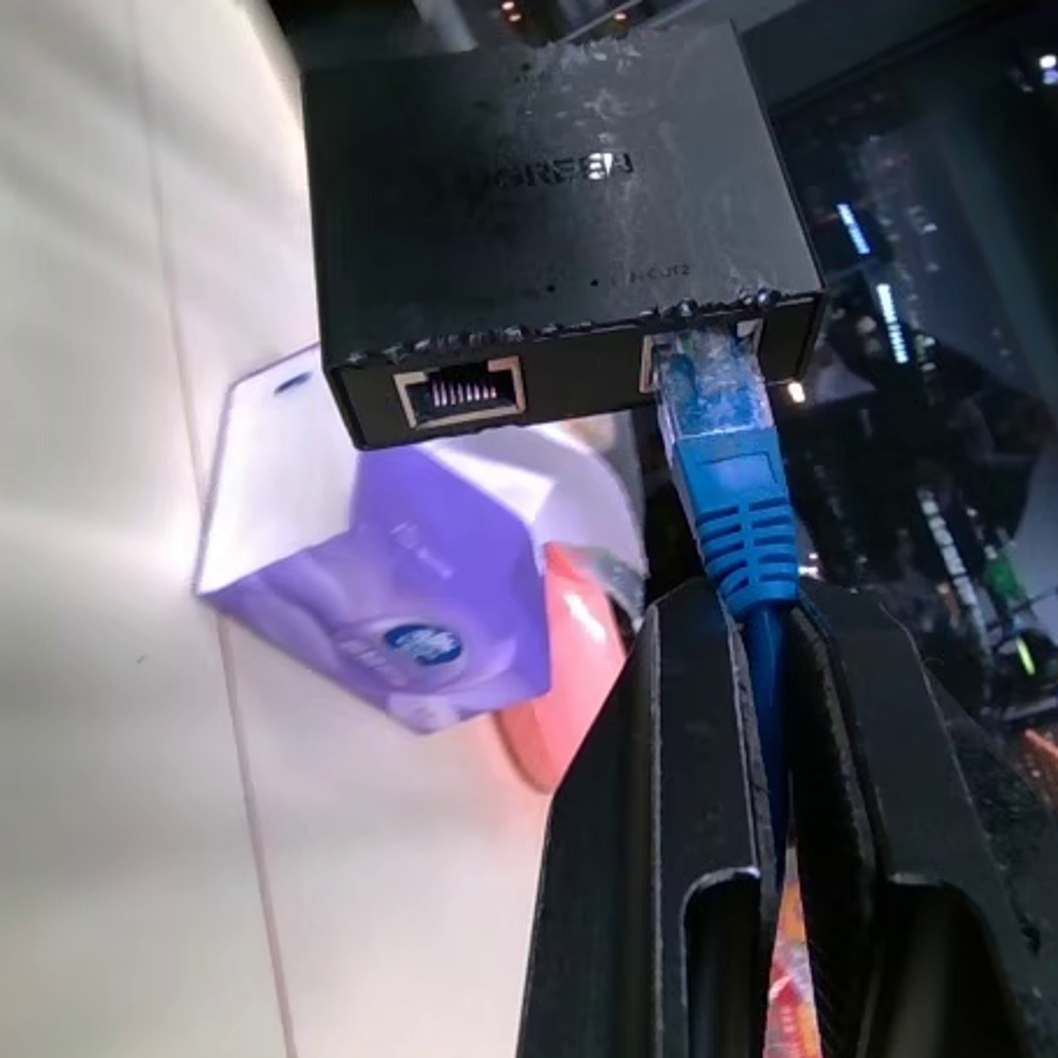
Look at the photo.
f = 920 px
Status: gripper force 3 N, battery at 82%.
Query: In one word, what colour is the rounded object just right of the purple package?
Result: Pink
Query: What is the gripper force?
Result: The gripper force is 3 N.
Query: Tell me how wide the thing at (552, 198) is. (Unit: millimeters) No need to be exact.
Result: 60 mm
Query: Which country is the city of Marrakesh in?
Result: Marrakesh is in Morocco.
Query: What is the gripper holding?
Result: A blue network cable
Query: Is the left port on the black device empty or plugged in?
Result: Empty
